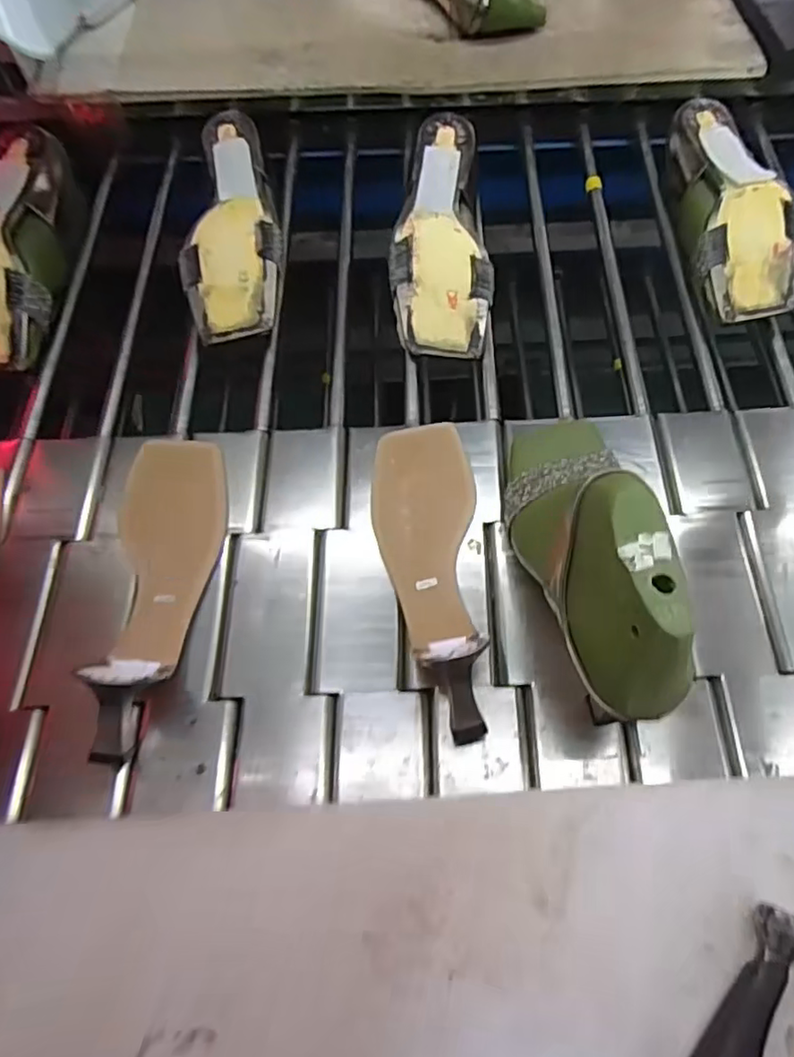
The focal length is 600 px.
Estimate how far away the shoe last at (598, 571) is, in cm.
37.9
